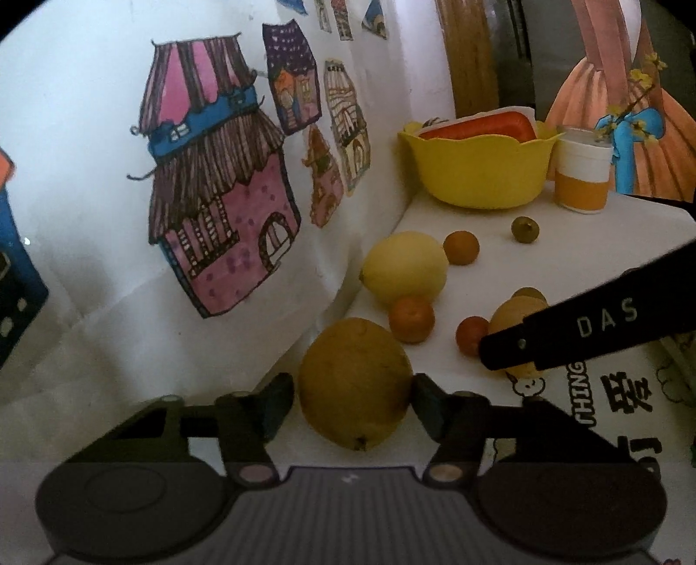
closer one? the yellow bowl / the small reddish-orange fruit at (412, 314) the small reddish-orange fruit
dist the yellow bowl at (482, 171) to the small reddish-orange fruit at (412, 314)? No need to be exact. approximately 8in
